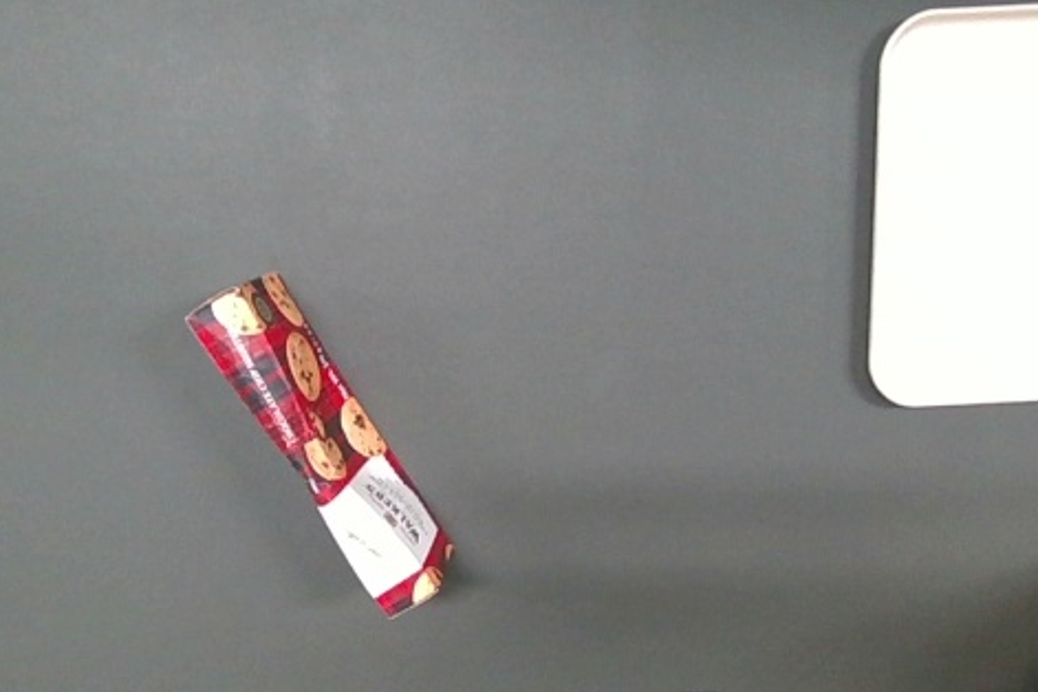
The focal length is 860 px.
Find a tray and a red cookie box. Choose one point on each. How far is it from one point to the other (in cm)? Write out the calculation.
Tray: pixel (1012, 219), depth ≈ 59.6 cm
Red cookie box: pixel (320, 439), depth ≈ 56.1 cm
Gap in the image plane ≈ 50.2 cm
Depth gap = 59.6 - 56.1 = 3.5 cm
Distance = √(gap in the image plane² + depth gap²) = √(50.2² + 3.5²) = 50.3 cm
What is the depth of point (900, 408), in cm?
62.6
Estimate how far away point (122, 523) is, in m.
0.64
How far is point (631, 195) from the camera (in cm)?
59.6
